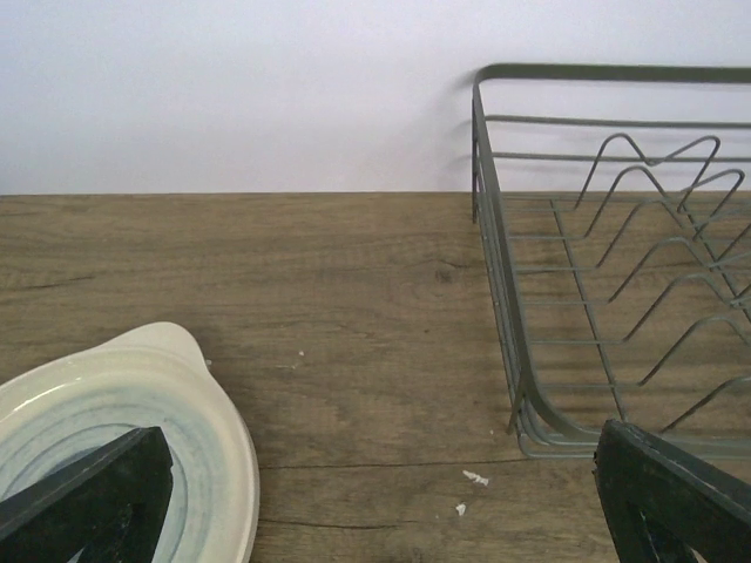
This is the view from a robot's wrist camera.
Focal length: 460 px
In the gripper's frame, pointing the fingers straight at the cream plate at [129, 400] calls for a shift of 15.2 centimeters to the left and 10.7 centimeters down.
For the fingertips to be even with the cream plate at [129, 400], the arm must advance 14.8 centimeters.
